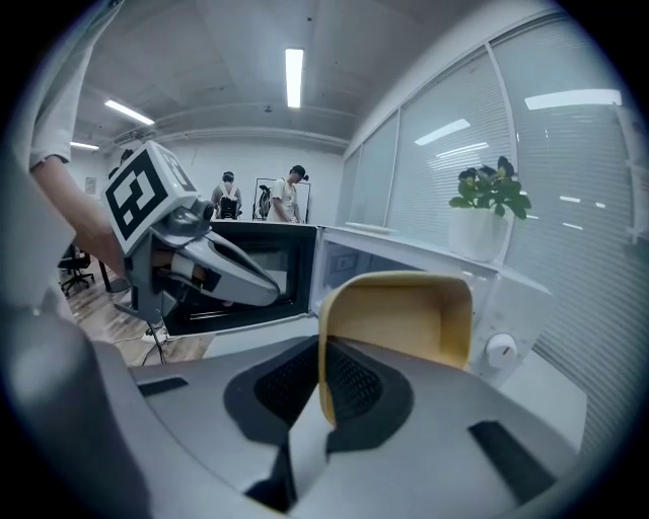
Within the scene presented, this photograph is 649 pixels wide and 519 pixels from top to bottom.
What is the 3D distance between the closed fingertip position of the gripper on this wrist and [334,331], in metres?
0.033

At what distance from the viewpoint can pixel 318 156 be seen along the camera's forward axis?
2.932 meters

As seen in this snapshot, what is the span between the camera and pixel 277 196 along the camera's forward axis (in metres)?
1.684

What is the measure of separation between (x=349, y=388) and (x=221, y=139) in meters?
4.242

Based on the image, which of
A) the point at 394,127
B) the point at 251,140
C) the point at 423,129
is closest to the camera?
the point at 423,129

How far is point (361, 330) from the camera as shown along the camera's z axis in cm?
14.0

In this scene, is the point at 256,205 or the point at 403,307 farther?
the point at 256,205

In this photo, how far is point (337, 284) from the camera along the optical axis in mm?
463

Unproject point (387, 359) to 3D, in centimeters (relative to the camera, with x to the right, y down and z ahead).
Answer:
(3.3, 5.4, 7.0)

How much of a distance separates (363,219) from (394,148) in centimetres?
92.6

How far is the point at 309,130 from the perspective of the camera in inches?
98.23

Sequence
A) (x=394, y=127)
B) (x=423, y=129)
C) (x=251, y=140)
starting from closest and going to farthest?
(x=423, y=129)
(x=394, y=127)
(x=251, y=140)

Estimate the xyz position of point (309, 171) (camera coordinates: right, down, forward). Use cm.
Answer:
(-35.9, -187.2, 299.7)

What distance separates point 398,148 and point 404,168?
11.48 inches

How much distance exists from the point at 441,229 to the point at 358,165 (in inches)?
76.30

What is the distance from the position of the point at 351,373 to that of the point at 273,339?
294 mm

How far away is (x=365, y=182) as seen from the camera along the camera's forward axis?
1.921m

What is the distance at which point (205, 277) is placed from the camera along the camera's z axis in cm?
10.8

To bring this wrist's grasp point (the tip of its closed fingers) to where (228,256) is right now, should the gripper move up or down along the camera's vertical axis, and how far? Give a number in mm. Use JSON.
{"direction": "up", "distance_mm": 55}

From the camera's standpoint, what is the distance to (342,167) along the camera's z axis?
120.81 inches

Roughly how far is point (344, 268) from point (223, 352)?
0.390m

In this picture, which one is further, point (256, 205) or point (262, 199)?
point (256, 205)

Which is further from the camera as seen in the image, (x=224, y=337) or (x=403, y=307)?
(x=224, y=337)

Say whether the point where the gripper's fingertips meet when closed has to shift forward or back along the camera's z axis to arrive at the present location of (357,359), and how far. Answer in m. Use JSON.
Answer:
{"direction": "back", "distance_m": 0.034}

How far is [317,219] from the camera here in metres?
3.287

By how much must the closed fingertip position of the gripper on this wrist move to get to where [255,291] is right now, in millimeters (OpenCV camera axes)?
(-61, -22, 29)

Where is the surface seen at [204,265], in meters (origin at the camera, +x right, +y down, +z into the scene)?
(-0.098, 0.005, 0.103)
